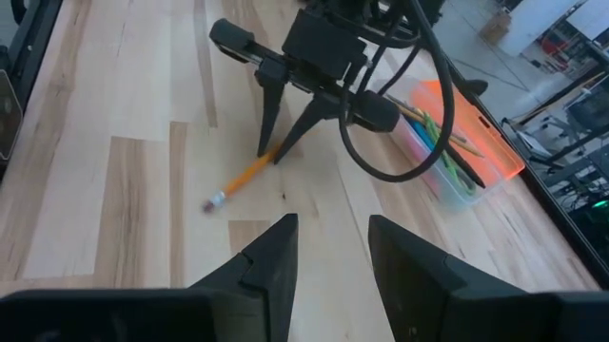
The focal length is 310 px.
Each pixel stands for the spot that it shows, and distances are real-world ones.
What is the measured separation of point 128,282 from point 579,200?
344.0cm

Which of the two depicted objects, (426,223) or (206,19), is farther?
(206,19)

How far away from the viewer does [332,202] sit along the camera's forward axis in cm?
31.7

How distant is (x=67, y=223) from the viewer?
0.196m

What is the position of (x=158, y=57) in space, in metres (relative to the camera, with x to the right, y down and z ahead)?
(-0.154, -0.120, 0.321)

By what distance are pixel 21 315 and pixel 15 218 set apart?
0.205 meters

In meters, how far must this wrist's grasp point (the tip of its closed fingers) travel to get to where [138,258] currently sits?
0.158

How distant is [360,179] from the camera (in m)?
0.361

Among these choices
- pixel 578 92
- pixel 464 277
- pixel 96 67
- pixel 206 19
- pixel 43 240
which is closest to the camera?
pixel 464 277

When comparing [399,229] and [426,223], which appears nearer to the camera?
[399,229]

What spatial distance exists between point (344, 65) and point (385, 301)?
0.209m

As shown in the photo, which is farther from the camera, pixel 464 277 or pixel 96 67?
pixel 96 67

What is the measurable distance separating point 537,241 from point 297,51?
0.471 m

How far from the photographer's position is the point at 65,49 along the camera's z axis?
272 millimetres

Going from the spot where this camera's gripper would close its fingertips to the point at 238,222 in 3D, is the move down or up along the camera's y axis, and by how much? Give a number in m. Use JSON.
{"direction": "down", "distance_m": 0.022}

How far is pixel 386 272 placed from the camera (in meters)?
0.088

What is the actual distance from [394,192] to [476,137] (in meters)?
0.304

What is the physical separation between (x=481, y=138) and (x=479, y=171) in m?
0.139

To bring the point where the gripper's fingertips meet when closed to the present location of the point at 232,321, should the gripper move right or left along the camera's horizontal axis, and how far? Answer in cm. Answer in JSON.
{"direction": "left", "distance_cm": 2.0}

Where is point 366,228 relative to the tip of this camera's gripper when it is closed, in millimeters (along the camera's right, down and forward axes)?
(52, 39, 210)

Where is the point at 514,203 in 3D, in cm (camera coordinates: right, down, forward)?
(34.8, 5.2, 51.3)

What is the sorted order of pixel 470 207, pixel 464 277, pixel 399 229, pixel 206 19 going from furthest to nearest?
pixel 470 207
pixel 206 19
pixel 399 229
pixel 464 277

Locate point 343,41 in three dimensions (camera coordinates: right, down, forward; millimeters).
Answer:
(31, -107, 251)

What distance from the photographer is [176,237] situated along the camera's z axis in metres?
0.224

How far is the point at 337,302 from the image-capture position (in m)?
0.253

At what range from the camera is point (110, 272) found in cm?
19.2

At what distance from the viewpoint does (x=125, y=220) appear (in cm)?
21.3
